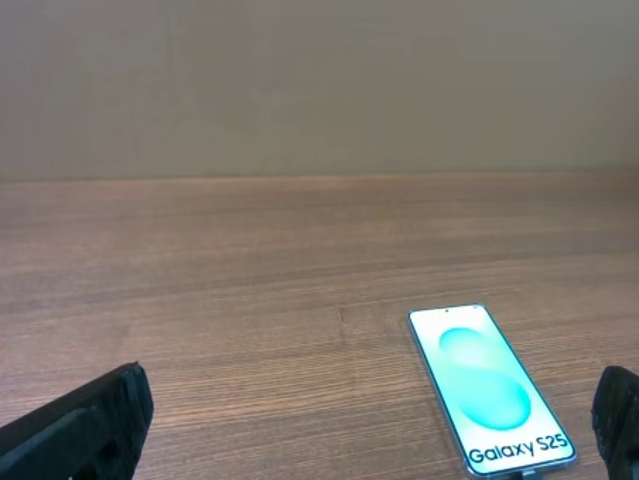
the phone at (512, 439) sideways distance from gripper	Right 8.2 cm
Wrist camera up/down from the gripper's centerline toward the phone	Down
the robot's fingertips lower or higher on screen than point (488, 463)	Higher
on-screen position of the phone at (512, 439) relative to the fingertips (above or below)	Below
